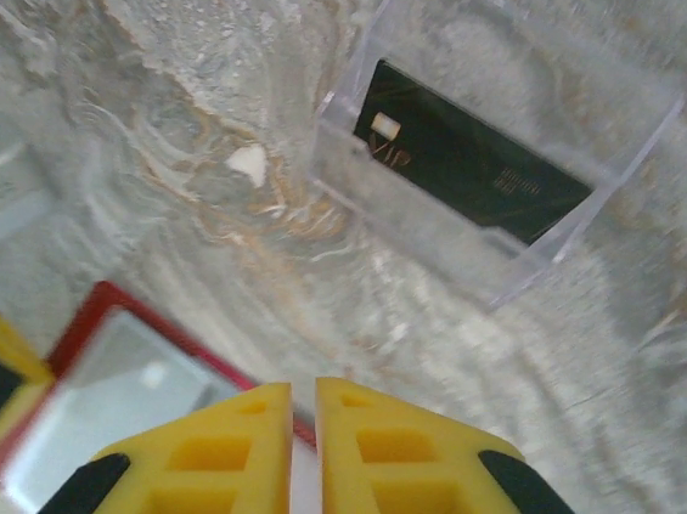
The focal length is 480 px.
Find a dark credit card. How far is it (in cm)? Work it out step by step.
Pixel: (441, 148)
Endpoints: (365, 101), (558, 221)
Size in pixels = √((558 − 365)² + (221 − 101)²) = 227 px
Real size ≈ 8.6 cm
Distance = focal length × real size / size in pixels = 480 × 8.6 / 227 = 18.2 cm
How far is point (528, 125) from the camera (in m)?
0.217
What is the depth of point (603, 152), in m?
0.211
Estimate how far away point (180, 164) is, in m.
0.235
